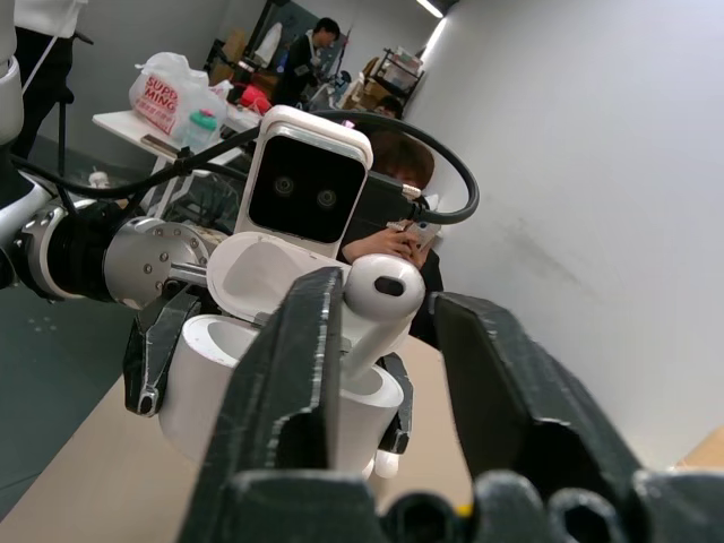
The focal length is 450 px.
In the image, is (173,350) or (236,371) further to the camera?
(173,350)

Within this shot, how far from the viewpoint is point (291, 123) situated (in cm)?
17.1

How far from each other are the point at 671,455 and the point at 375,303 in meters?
0.845

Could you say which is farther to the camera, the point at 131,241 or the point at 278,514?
the point at 131,241

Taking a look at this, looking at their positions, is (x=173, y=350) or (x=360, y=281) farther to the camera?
(x=173, y=350)

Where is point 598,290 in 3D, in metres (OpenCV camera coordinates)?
(0.554, 0.045, 1.021)

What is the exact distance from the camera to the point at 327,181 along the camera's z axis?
0.575 feet

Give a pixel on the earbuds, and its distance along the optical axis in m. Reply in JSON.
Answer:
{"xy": [386, 290], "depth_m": 0.097}

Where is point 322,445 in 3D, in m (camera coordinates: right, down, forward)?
(-0.005, 0.024, 0.060)

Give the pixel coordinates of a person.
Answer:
[397, 225]

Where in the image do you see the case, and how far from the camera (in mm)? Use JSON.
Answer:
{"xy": [206, 390], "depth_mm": 104}

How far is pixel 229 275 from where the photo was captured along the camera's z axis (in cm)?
15.1

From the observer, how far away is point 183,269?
173 mm

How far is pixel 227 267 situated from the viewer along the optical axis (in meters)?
0.151

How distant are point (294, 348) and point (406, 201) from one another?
0.460ft

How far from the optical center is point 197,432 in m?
0.107

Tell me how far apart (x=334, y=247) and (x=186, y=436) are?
0.102m

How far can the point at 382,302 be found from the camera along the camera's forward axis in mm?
97

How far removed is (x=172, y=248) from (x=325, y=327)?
211 millimetres

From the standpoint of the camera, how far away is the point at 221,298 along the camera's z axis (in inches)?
5.70
